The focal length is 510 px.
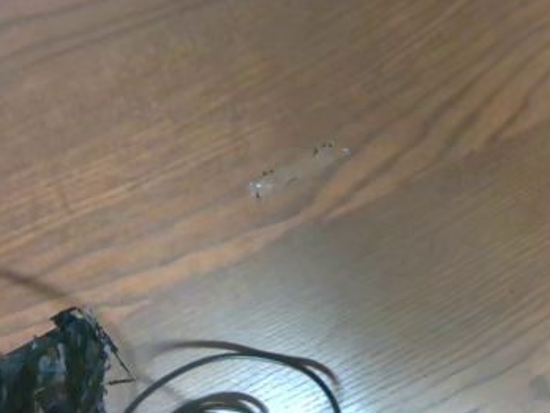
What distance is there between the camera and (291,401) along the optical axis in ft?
1.304

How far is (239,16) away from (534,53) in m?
0.240

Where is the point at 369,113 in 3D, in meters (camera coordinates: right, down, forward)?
(0.074, -0.073, 0.394)

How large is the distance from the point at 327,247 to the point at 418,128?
117 mm

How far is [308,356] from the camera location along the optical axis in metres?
0.397

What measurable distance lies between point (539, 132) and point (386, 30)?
0.149m

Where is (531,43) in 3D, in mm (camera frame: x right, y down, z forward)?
(209, -133, 387)

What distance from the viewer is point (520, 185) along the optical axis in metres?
0.388

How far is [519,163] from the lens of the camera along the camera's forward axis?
0.388 m

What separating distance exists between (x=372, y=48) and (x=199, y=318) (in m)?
0.247

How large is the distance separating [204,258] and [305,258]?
7.6 cm

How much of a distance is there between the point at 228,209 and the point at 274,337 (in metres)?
0.103

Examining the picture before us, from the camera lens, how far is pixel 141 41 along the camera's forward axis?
0.402 meters

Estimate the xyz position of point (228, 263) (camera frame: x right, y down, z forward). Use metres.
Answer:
(-0.033, 0.042, 0.400)

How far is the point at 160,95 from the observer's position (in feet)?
1.318

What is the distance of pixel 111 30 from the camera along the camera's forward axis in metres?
0.403

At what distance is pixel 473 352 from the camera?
0.390 metres

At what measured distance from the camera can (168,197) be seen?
1.318ft
